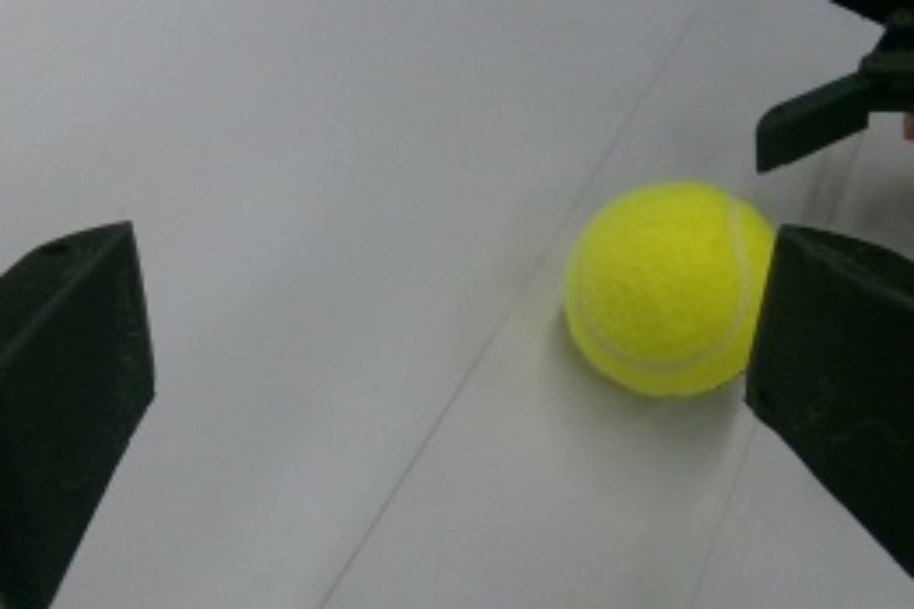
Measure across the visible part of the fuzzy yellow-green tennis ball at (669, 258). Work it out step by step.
Real size ~ 6.2 cm
Edges: (641, 389), (686, 184)
Size in pixels = sqrt((686 - 641)**2 + (389 - 184)**2) = 210 px
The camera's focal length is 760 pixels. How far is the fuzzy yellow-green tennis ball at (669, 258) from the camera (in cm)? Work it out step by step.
Depth = focal length * real size / size in pixels = 760 * 6.2 / 210 = 22.4 cm
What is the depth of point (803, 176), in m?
0.325
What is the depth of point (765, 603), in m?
0.227
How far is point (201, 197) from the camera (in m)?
0.267
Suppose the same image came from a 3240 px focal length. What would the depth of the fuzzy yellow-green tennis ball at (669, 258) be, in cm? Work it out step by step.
Depth = focal length * real size / size in pixels = 3240 * 6.2 / 210 = 95.7 cm
